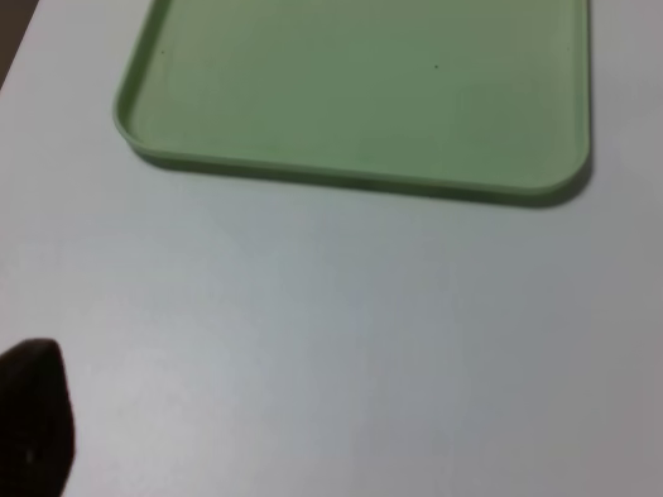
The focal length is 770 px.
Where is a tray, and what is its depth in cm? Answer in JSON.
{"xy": [366, 38], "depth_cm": 47.1}
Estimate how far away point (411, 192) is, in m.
0.413
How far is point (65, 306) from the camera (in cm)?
38.5
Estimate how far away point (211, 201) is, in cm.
41.4
